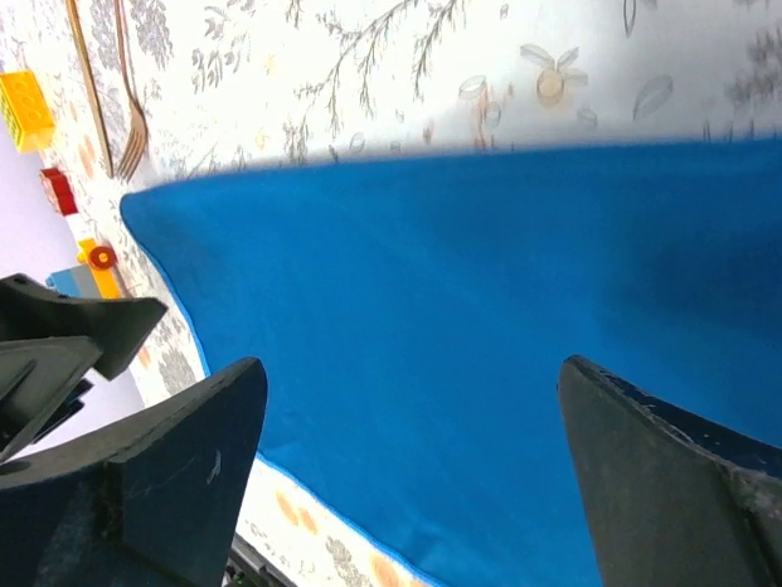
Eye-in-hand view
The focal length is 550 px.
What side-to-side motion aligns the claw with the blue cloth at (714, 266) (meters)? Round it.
right: 0.07 meters
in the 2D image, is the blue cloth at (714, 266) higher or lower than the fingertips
higher
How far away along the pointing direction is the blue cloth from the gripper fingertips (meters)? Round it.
about 0.01 meters
